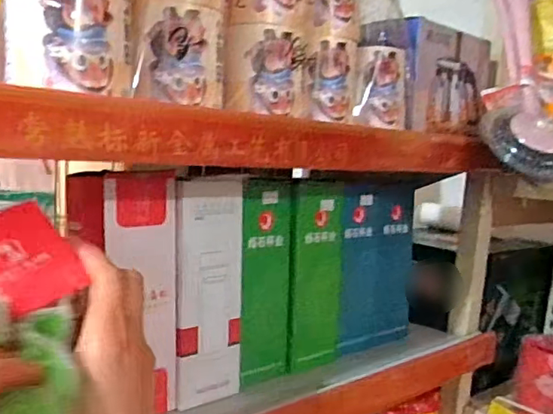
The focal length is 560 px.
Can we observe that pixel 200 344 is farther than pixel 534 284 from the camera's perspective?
No

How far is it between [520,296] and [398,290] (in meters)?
0.38

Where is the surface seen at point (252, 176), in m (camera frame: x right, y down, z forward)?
(-0.024, -0.029, 0.543)

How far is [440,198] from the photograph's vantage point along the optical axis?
1.29 meters

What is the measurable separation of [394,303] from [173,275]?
0.37 meters

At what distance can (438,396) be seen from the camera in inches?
31.86

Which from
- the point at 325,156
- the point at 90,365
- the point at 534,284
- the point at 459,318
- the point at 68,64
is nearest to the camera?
the point at 90,365

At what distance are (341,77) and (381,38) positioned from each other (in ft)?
0.23

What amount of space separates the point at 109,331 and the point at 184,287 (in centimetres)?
19.3

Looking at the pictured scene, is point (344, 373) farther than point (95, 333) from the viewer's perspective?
Yes

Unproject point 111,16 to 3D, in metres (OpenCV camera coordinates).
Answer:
(-0.103, -0.118, 0.352)

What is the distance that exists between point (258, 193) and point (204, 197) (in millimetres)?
73

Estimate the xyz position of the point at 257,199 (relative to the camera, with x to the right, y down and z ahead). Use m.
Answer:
(-0.020, -0.007, 0.563)

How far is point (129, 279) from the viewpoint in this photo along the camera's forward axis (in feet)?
1.15

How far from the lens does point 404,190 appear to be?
2.382ft

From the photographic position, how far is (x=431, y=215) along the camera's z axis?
1171 millimetres

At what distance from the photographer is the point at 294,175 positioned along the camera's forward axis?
1.945 ft

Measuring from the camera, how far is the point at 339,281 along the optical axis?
26.05 inches

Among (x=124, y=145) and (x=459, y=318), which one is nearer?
(x=124, y=145)

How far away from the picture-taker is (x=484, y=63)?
2.374ft

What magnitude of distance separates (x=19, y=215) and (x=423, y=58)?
452mm

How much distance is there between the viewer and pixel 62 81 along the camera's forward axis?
33.6 centimetres

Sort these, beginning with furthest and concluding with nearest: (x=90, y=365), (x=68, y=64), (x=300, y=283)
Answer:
(x=300, y=283) → (x=68, y=64) → (x=90, y=365)
